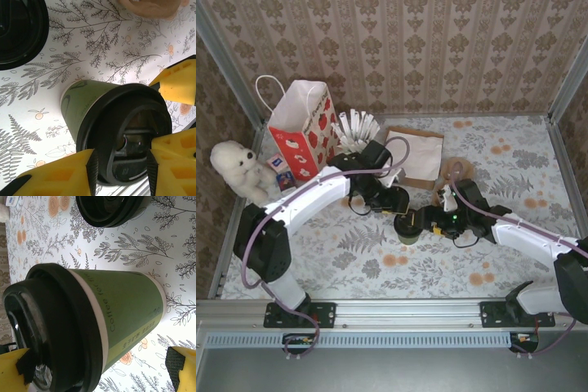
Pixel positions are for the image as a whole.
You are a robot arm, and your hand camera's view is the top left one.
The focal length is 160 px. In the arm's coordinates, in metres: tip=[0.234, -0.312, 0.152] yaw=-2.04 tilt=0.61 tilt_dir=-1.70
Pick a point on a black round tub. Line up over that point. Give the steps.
Black round tub: at (12, 32)
Where the gripper would land: (113, 148)
Offset right in the picture ≈ -0.043 m
Offset up in the picture ≈ 0.081 m
Picture right, in the arm's axes = (cos(yaw), sin(yaw)) = (cos(-2.04), sin(-2.04)) = (-0.452, -0.892)
Picture up, in the arm's axes = (-sin(yaw), cos(yaw)) = (0.892, -0.452)
Move = offset right × picture right + offset up × picture up = -0.043 × (-0.452, -0.892) + 0.081 × (0.892, -0.452) = (0.092, 0.002) m
Target = tip + move = (0.234, -0.312) + (0.092, 0.002) = (0.326, -0.310) m
Length of the move = √(0.092² + 0.002²) = 0.092 m
Lined up to begin with (within 0.02 m)? 0.092 ≥ 0.02, so no
